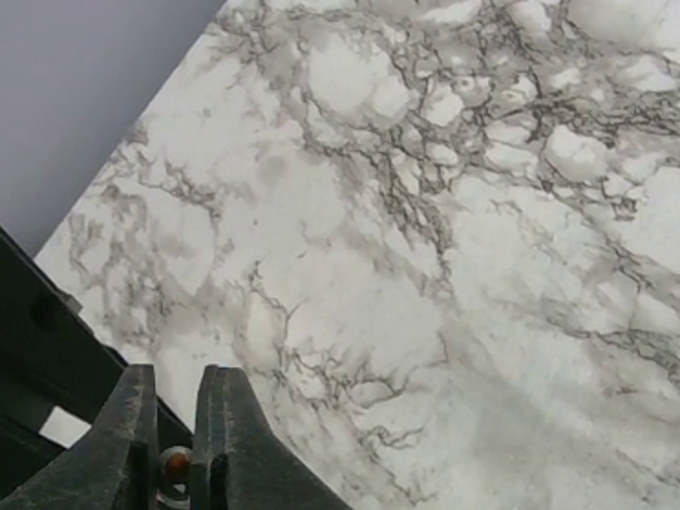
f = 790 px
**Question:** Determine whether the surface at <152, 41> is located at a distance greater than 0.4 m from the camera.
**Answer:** Yes.

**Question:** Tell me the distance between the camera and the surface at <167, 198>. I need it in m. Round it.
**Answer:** Approx. 0.59 m.

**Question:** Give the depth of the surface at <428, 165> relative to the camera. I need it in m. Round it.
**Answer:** Approx. 0.45 m.

